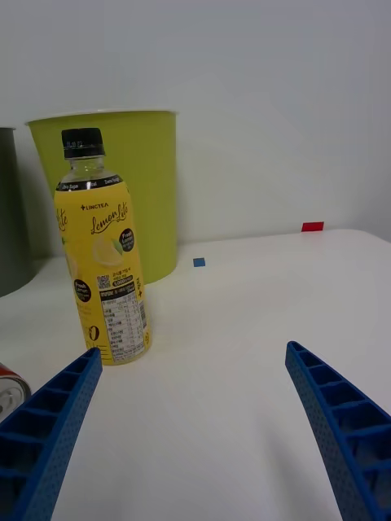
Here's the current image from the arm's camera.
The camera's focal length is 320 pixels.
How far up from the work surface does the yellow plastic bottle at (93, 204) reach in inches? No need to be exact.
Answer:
8 inches.
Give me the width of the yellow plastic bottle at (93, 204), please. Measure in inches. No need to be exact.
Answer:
2 inches.
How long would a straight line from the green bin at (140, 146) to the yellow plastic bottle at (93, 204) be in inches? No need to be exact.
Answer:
7 inches.
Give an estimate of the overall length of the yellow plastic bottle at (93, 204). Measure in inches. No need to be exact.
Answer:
8 inches.
